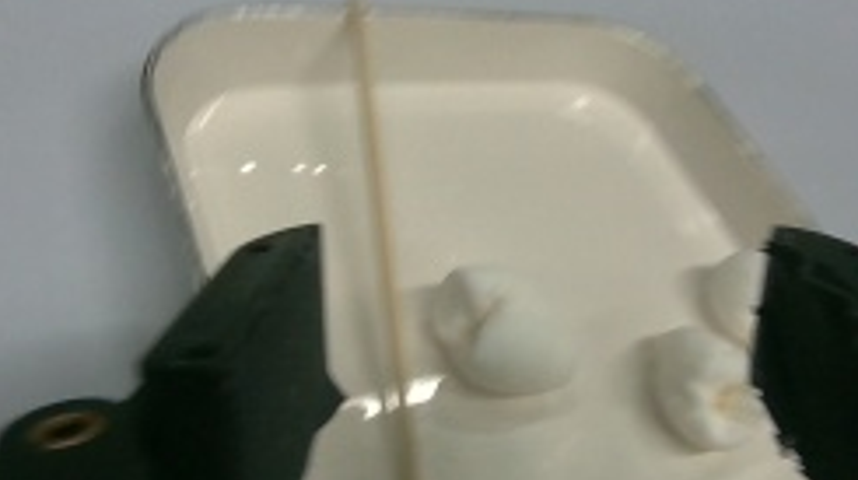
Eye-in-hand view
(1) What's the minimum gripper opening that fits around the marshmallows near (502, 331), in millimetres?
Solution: Around 28 millimetres, I'd say.
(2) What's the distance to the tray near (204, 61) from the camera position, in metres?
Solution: Close to 0.164 metres.
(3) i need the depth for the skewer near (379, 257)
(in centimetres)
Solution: 16.3 centimetres or so.
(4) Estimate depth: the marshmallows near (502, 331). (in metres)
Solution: About 0.145 metres from the camera.
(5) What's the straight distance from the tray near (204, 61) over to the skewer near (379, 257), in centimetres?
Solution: The distance is about 5.7 centimetres.
